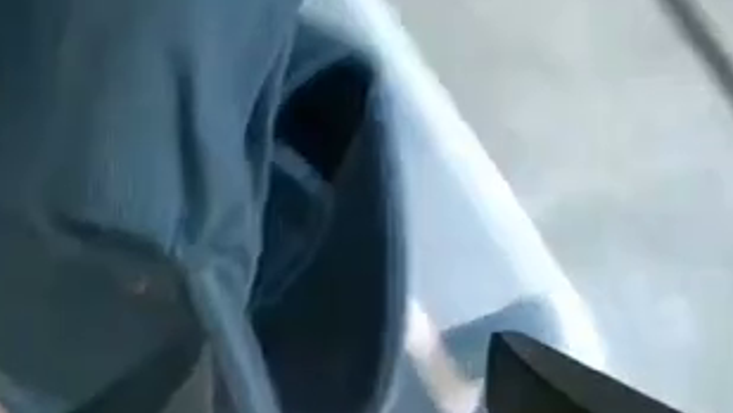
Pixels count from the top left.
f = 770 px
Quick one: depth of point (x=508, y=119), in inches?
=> 56.6in
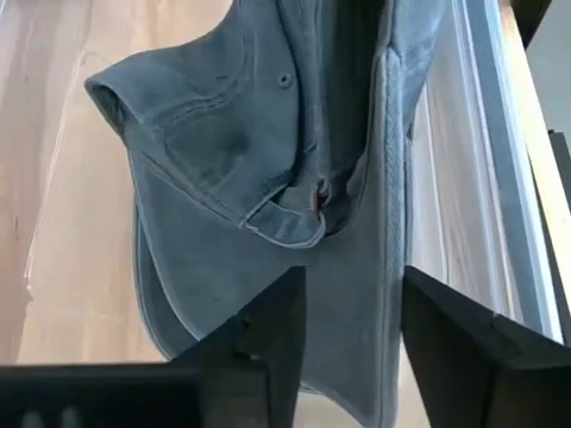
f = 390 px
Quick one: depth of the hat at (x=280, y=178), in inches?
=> 5.8in
